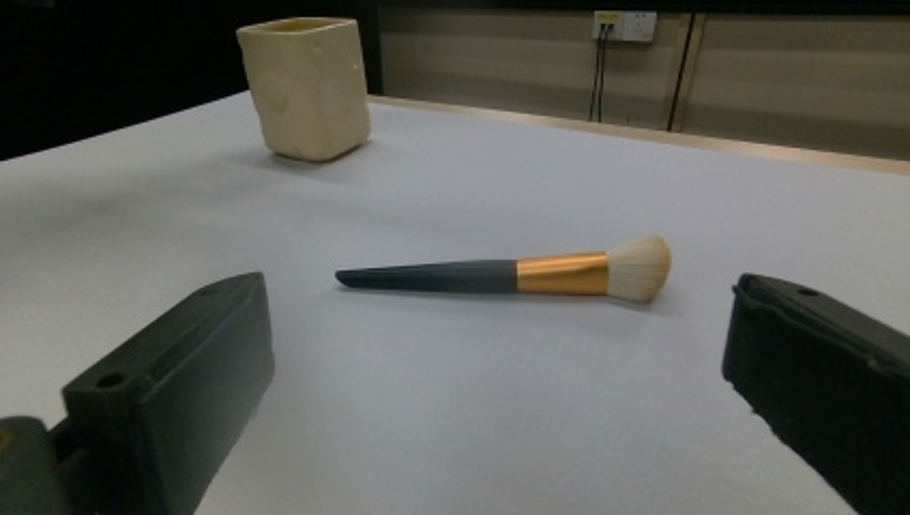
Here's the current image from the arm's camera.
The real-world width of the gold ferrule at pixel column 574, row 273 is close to 1.9 cm.
